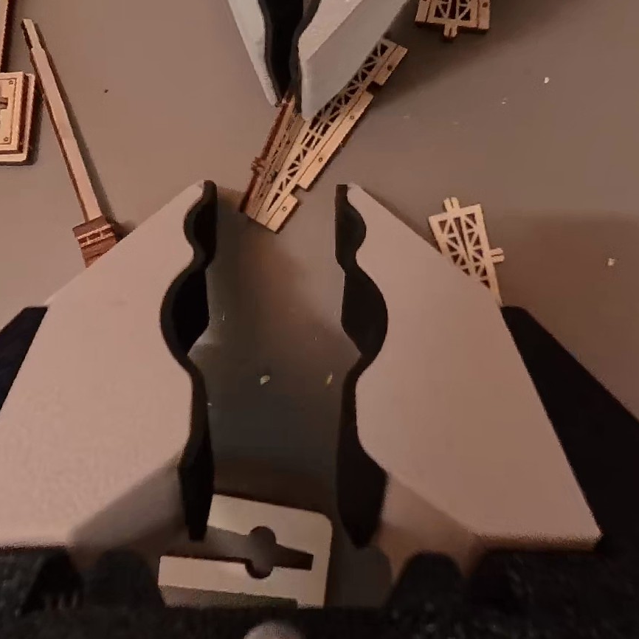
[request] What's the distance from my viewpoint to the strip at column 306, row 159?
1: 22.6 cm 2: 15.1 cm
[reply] 2
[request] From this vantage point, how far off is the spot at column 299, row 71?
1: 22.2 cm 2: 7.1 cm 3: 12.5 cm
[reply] 3
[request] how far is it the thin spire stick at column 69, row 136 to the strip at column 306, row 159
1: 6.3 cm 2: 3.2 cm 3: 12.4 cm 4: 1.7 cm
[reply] 1
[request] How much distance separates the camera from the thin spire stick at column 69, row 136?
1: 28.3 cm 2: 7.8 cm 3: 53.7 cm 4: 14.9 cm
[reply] 4
